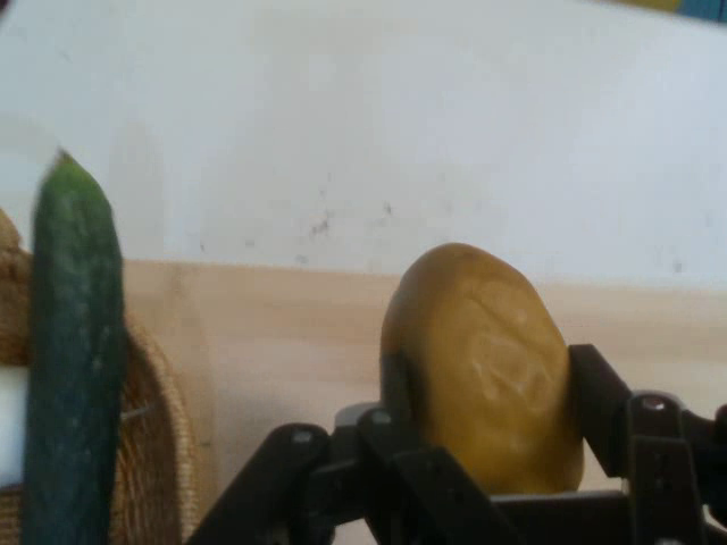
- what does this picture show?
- A wrist-camera view of a black gripper grasping a yellow-brown, potato-like object, with a cucumber and a wicker basket off to the left.
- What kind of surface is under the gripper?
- It looks like a light wood surface, with a white area beyond it.
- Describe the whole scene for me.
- A black gripper is holding a rounded yellow-brown item that looks like a potato or similar produce. On the left, a dark green cucumber rests over a woven basket that also has something white in it. Behind them are a pale wood surface and a white area with some dark specks.
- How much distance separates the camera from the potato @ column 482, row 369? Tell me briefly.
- Roughly 16 centimetres.
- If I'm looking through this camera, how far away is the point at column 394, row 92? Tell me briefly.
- 47 centimetres.
